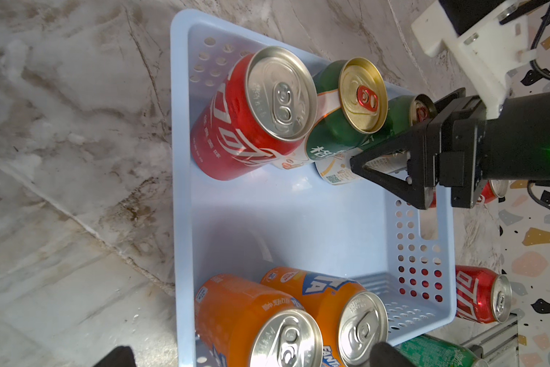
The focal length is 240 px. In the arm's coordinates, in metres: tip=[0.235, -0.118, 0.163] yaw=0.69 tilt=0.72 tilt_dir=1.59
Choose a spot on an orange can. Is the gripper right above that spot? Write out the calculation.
Orange can: pixel (259, 333)
Where the gripper would land: (173, 288)
Offset right in the picture ≈ 0.026 m
Offset up in the picture ≈ -0.007 m
Picture right, in the arm's axes = (cos(yaw), sin(yaw)) = (cos(0.69), sin(0.69)) = (0.771, 0.637)
Picture up, in the arm's axes = (-sin(yaw), cos(yaw)) = (-0.637, 0.771)
Move = offset right * picture right + offset up * picture up = 0.026 * (0.771, 0.637) + (-0.007) * (-0.637, 0.771) = (0.025, 0.011) m
New position = tip + move = (0.235, -0.118) + (0.025, 0.011) = (0.260, -0.107) m
Distance to move = sqrt(0.025^2 + 0.011^2) = 0.027 m
Lined up (within 0.02 m)? 0.027 >= 0.02, so no
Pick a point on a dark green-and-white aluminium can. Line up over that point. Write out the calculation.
Dark green-and-white aluminium can: pixel (351, 89)
Where the gripper would land: (173, 288)
Offset right in the picture ≈ 0.102 m
Offset up in the picture ≈ 0.147 m
Picture right, in the arm's axes = (cos(yaw), sin(yaw)) = (cos(0.69), sin(0.69)) = (0.771, 0.637)
Picture up, in the arm's axes = (-sin(yaw), cos(yaw)) = (-0.637, 0.771)
Move = offset right * picture right + offset up * picture up = 0.102 * (0.771, 0.637) + 0.147 * (-0.637, 0.771) = (-0.015, 0.178) m
New position = tip + move = (0.235, -0.118) + (-0.015, 0.178) = (0.220, 0.060) m
Distance to move = sqrt((-0.015)^2 + 0.178^2) = 0.179 m
Lined up before the move (within 0.02 m)? 0.179 >= 0.02, so no
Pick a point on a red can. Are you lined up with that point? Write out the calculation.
Red can: pixel (257, 119)
Where the gripper would land: (173, 288)
Offset right in the picture ≈ 0.022 m
Offset up in the picture ≈ 0.108 m
Picture right, in the arm's axes = (cos(yaw), sin(yaw)) = (cos(0.69), sin(0.69)) = (0.771, 0.637)
Picture up, in the arm's axes = (-sin(yaw), cos(yaw)) = (-0.637, 0.771)
Move = offset right * picture right + offset up * picture up = 0.022 * (0.771, 0.637) + 0.108 * (-0.637, 0.771) = (-0.052, 0.097) m
New position = tip + move = (0.235, -0.118) + (-0.052, 0.097) = (0.183, -0.021) m
Distance to move = sqrt((-0.052)^2 + 0.097^2) = 0.110 m
Lined up (within 0.02 m)? 0.110 >= 0.02, so no
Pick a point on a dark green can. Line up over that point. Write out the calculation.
Dark green can: pixel (445, 361)
Where the gripper would land: (173, 288)
Offset right in the picture ≈ 0.278 m
Offset up in the picture ≈ -0.084 m
Picture right, in the arm's axes = (cos(yaw), sin(yaw)) = (cos(0.69), sin(0.69)) = (0.771, 0.637)
Picture up, in the arm's axes = (-sin(yaw), cos(yaw)) = (-0.637, 0.771)
Move = offset right * picture right + offset up * picture up = 0.278 * (0.771, 0.637) + (-0.084) * (-0.637, 0.771) = (0.268, 0.112) m
New position = tip + move = (0.235, -0.118) + (0.268, 0.112) = (0.503, -0.006) m
Distance to move = sqrt(0.268^2 + 0.112^2) = 0.290 m
Lined up before the move (within 0.02 m)? 0.290 >= 0.02, so no
